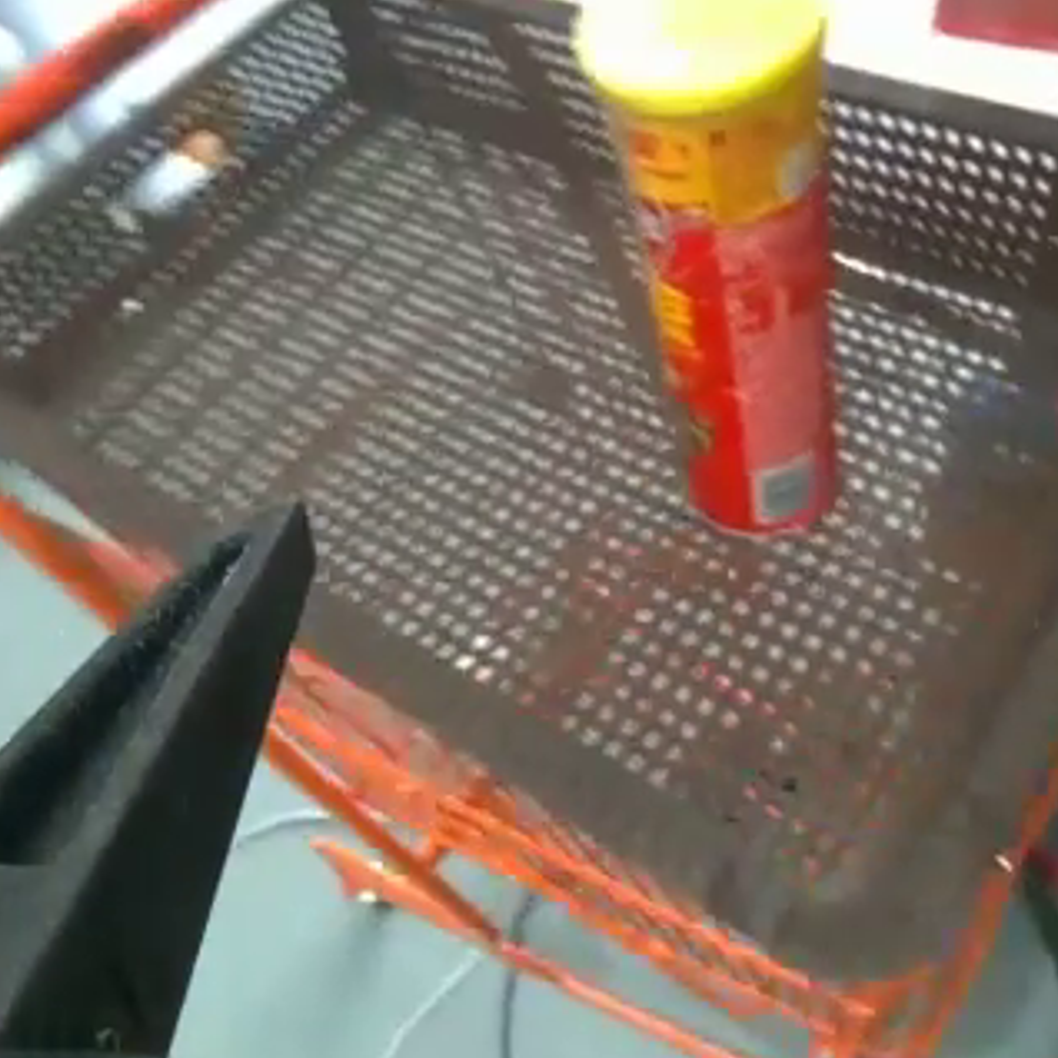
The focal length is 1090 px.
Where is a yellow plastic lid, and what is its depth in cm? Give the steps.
Position in the image: (683, 58)
Edges: (580, 56), (810, 56)
Size in the image = 810 - 580 = 230 px
True size ≈ 6.4 cm
Depth = focal length * true size / size in the image = 1090 * 6.4 / 230 = 30.3 cm
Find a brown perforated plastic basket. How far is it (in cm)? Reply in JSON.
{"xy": [351, 341], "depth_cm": 56.2}
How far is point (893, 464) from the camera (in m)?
0.48
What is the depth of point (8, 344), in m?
0.55
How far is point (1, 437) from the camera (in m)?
0.48
